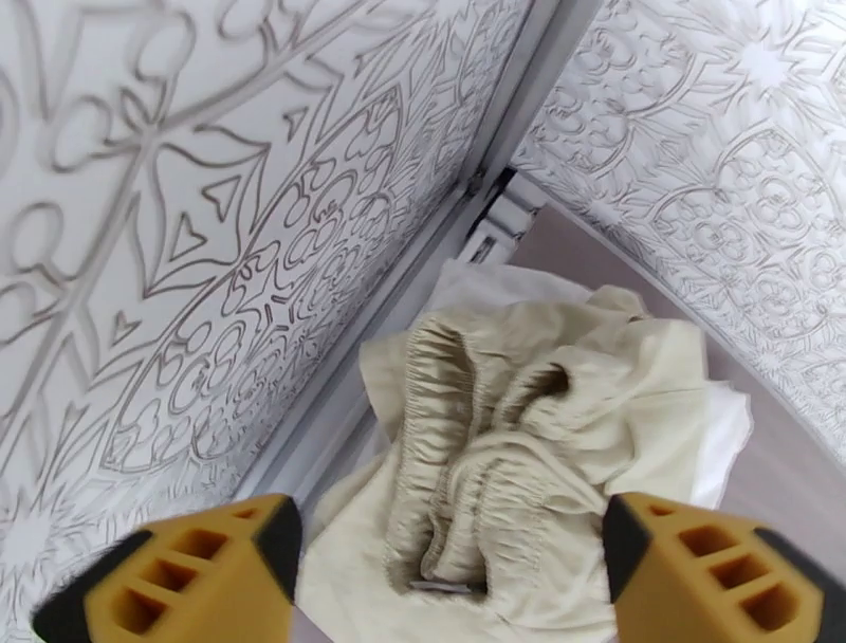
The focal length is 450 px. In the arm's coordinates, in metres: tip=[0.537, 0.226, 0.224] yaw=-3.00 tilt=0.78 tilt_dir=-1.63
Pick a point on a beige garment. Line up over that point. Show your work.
Beige garment: pixel (527, 411)
Spot straight below the gripper: (390, 478)
Gap right in the image: about 0.060 m
Gap up in the image: about 0.033 m
Image right, in the arm's axes = (cos(yaw), sin(yaw)) = (cos(-3.00), sin(-3.00)) = (-0.990, -0.141)
Image up, in the arm's axes = (-sin(yaw), cos(yaw)) = (0.141, -0.990)
Move = gap right * image right + gap up * image up = 0.060 * (-0.990, -0.141) + 0.033 * (0.141, -0.990) = (-0.055, -0.041) m
Target = tip + move = (0.537, 0.226) + (-0.055, -0.041) = (0.482, 0.185) m
Length of the move = sqrt((-0.055)^2 + (-0.041)^2) = 0.069 m
Lined up to begin with (within 0.02 m)? 0.069 >= 0.02, so no
